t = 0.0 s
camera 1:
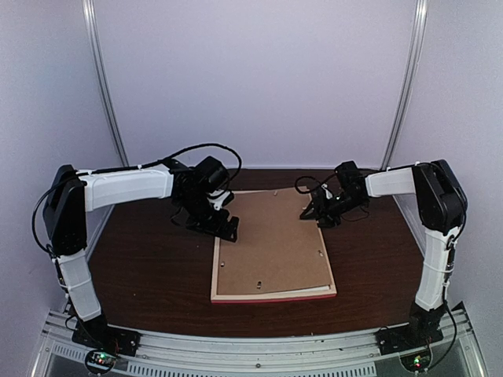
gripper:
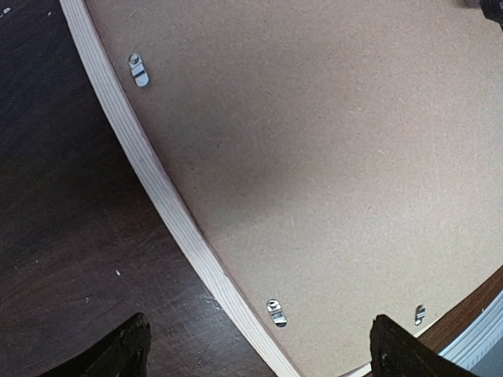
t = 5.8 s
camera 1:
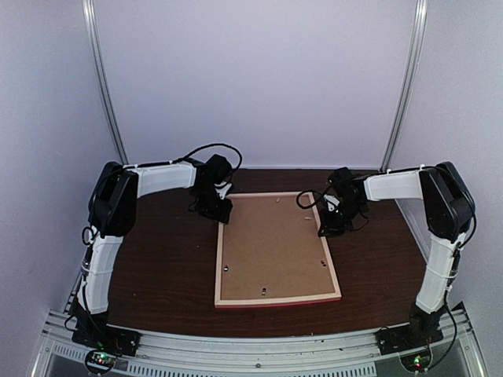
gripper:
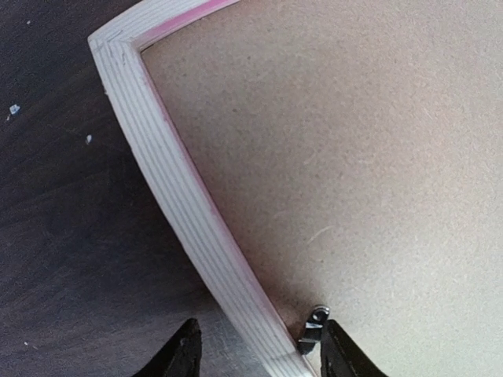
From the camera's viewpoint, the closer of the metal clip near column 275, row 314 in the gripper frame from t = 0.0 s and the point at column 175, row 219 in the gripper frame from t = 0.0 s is the point at column 175, row 219 in the gripper frame from t = 0.0 s.
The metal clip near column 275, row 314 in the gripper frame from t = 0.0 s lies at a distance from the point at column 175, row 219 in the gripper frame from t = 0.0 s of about 0.092 m.
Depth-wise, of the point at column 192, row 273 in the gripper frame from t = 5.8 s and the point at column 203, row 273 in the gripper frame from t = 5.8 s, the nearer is the point at column 203, row 273 in the gripper frame from t = 5.8 s.
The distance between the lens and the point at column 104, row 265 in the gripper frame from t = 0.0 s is 0.159 m.
